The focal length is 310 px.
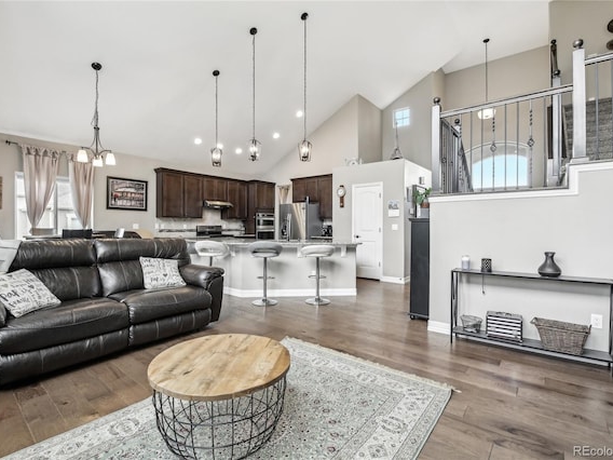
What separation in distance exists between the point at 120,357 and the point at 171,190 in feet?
17.6

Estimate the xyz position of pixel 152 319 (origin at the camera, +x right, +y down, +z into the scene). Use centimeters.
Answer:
(-146, 85, 290)

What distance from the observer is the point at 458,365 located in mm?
2606

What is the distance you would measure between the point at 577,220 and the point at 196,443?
11.1 ft

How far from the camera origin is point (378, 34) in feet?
19.2

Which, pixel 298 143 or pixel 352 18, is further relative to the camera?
pixel 298 143

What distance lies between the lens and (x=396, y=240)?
21.4 ft

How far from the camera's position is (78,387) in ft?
7.20

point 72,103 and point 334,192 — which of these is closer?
point 72,103

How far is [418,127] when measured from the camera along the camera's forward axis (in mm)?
7685

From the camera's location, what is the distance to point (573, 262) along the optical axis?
2781mm

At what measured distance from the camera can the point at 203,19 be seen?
15.1 ft

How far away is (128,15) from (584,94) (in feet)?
17.4

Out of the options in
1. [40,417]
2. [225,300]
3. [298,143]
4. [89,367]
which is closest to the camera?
[40,417]

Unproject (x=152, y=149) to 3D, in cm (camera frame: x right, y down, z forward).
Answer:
(-353, -184, 698)

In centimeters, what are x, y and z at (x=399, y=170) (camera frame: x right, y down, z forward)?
(191, -123, 641)

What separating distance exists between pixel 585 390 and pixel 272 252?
11.3 feet

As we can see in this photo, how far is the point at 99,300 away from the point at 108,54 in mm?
3898

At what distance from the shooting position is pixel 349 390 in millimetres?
2164

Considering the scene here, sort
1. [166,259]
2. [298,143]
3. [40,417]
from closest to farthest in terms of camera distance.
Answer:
[40,417] < [166,259] < [298,143]

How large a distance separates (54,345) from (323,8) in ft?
18.7

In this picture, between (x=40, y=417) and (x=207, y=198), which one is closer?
(x=40, y=417)

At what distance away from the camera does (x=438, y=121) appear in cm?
346
